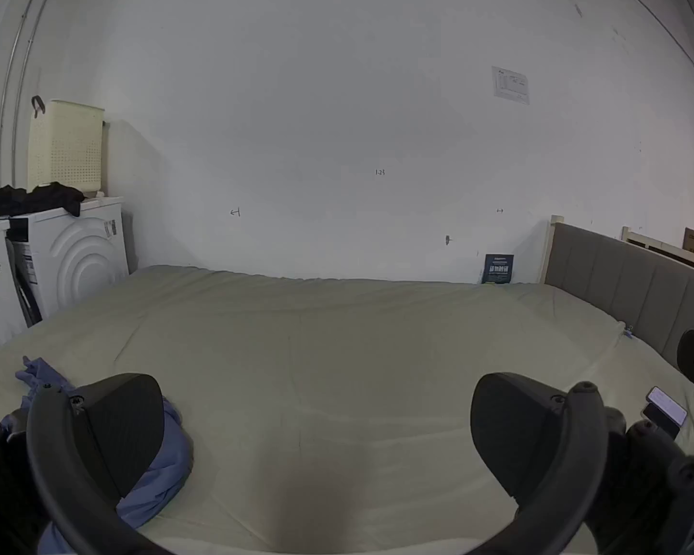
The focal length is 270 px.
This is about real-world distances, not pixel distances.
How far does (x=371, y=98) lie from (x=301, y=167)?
1.431 ft

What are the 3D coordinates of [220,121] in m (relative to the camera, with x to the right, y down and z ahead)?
(-0.560, -0.697, 0.999)

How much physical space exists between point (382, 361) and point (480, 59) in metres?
1.368

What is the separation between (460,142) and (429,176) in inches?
8.87

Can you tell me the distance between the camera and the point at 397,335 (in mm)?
757

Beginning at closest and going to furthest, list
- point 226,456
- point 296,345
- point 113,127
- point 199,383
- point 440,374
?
point 226,456
point 199,383
point 440,374
point 296,345
point 113,127

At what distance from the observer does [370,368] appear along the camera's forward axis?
0.617m

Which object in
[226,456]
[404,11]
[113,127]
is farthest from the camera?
[113,127]

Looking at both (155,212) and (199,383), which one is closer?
(199,383)

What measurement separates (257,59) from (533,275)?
5.791 feet

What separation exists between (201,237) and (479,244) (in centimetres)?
134.4

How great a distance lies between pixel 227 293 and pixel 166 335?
12.51 inches

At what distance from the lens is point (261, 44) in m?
0.879

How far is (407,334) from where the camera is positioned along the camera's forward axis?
762 millimetres

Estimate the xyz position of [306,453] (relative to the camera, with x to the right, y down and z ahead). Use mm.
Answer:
(-58, 291, 390)

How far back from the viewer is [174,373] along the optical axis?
0.507 metres

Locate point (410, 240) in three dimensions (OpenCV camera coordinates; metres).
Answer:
(0.289, -0.161, 1.212)

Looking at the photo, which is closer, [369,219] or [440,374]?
[440,374]

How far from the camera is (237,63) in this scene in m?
0.904

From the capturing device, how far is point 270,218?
1.159m

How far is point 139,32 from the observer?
2.492 feet

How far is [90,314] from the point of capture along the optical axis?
609 mm

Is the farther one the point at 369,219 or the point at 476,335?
the point at 369,219
